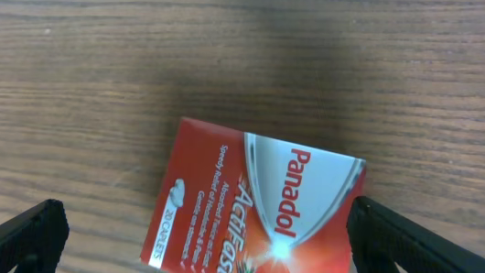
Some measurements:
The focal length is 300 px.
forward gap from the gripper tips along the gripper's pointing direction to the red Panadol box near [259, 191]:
3 centimetres.
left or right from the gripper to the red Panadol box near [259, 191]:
Right.
